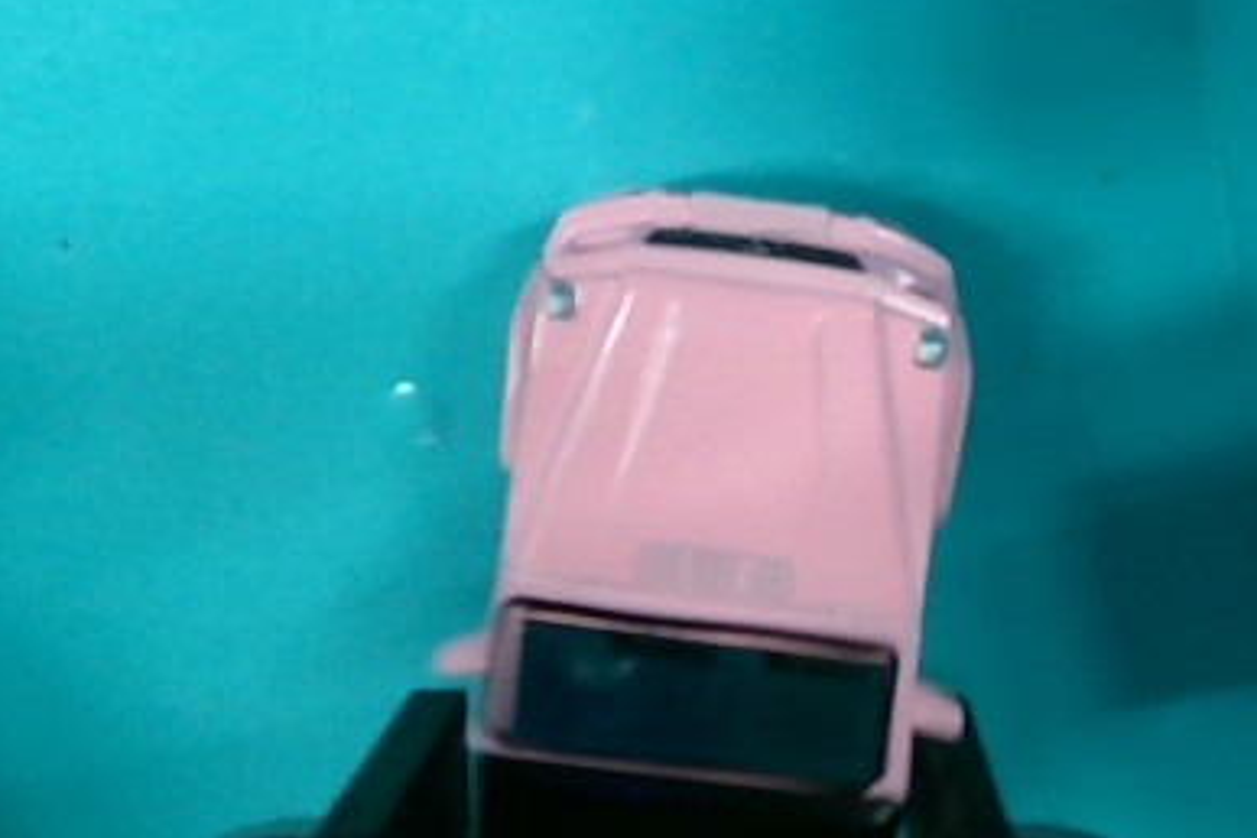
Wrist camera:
(1) camera to the pink jeep toy located at (738, 401) distance pls
Round it.
Solution: 5 in
(2) How wide is the pink jeep toy located at (738, 401), so I know how far to open the claw? Round it.
Solution: 2 in
